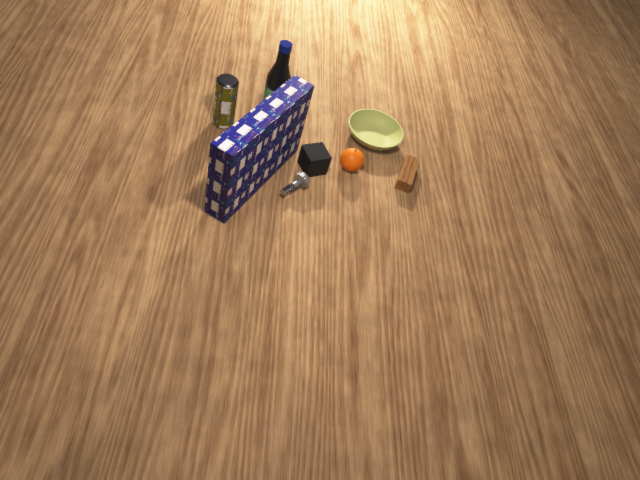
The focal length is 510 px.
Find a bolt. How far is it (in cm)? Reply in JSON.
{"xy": [298, 182], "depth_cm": 121.8}
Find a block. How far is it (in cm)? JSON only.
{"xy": [314, 159], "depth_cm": 123.3}
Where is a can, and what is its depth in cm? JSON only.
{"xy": [225, 100], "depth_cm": 123.4}
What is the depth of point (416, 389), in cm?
99.1
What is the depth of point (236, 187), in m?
1.072
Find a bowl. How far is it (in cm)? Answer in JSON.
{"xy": [375, 129], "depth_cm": 144.5}
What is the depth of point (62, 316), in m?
0.917
